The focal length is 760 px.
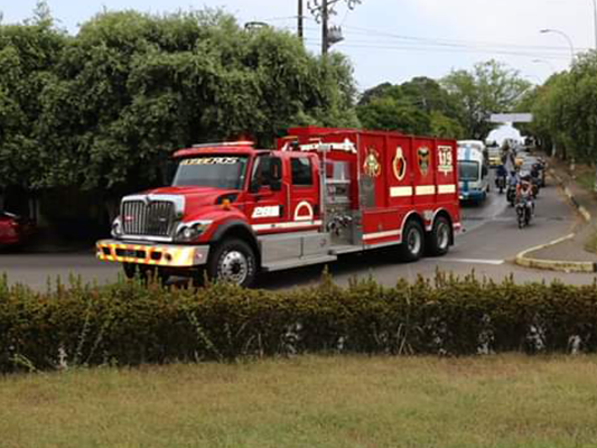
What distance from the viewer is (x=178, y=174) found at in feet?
42.4

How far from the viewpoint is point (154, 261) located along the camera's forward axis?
11.5 metres

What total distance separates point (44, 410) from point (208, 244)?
6344 mm

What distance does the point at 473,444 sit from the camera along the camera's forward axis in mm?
4244

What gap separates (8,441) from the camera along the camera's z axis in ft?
15.0

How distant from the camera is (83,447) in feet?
14.4

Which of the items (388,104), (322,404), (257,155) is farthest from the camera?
(388,104)

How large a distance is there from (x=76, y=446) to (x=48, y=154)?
1737 cm

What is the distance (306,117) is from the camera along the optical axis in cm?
2029

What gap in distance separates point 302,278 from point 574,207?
1814 cm

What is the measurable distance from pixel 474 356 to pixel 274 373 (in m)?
1.86

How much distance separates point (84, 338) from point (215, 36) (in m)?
15.4

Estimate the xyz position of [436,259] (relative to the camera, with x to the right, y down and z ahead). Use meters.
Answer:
(2.92, 0.75, 16.06)

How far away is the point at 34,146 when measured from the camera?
20.6 metres

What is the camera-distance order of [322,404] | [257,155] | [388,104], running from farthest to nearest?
1. [388,104]
2. [257,155]
3. [322,404]

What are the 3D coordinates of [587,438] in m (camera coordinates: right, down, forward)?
(1.67, 1.24, 4.34)

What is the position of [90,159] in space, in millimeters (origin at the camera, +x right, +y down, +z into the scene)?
(-5449, -1687, 20203)

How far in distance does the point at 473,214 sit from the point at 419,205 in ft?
42.0

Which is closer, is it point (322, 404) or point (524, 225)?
point (322, 404)

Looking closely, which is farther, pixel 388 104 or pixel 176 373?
pixel 388 104

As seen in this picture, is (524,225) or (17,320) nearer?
(17,320)

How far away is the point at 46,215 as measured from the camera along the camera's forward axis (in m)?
26.1

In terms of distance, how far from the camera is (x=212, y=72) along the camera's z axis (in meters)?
19.0
